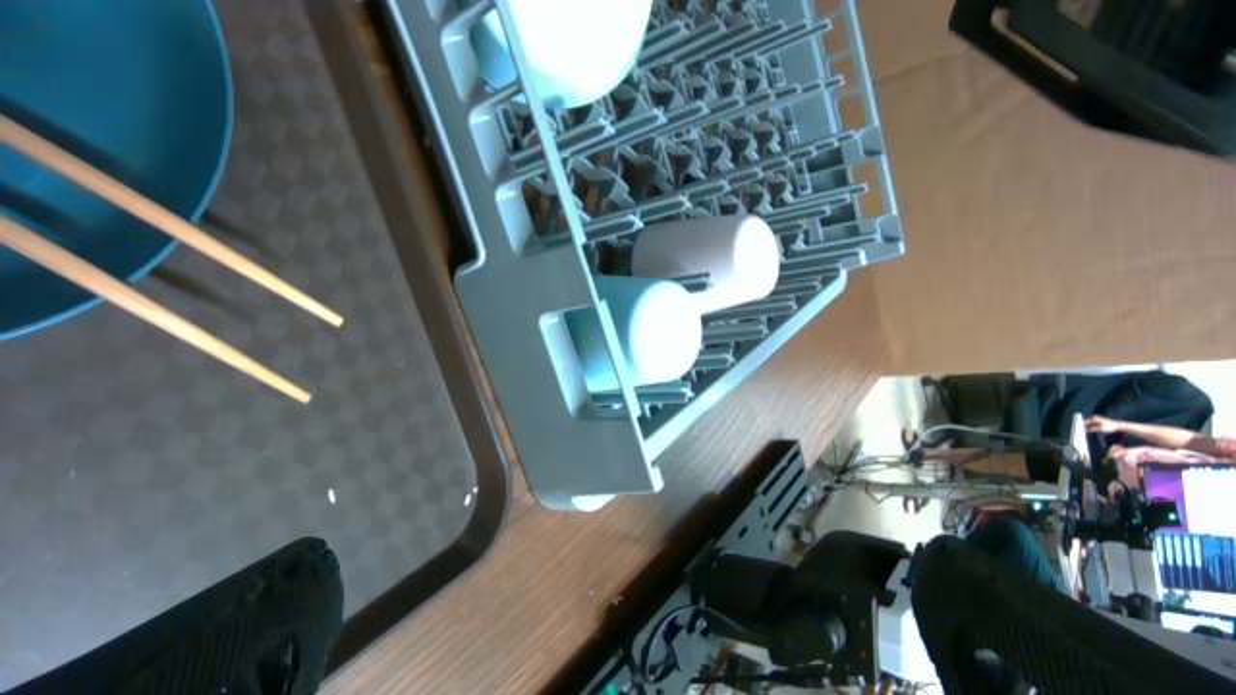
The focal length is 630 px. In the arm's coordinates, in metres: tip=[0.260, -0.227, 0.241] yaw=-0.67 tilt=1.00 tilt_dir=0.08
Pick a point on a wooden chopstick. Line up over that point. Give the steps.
Wooden chopstick: at (31, 145)
Going straight down, the gripper lands at: (164, 487)
Gap right in the picture ≈ -0.057 m
Gap up in the picture ≈ 0.112 m
Picture right, in the arm's axes = (cos(yaw), sin(yaw)) = (cos(-0.67), sin(-0.67)) = (0.784, -0.621)
Picture up, in the arm's axes = (-sin(yaw), cos(yaw)) = (0.621, 0.784)
Move = gap right × picture right + gap up × picture up = -0.057 × (0.784, -0.621) + 0.112 × (0.621, 0.784) = (0.025, 0.123) m
Goal = tip + move = (0.260, -0.227) + (0.025, 0.123) = (0.285, -0.104) m
Distance to move = √(0.025² + 0.123²) = 0.126 m
Lined up before the move (within 0.02 m)? 0.126 ≥ 0.02, so no
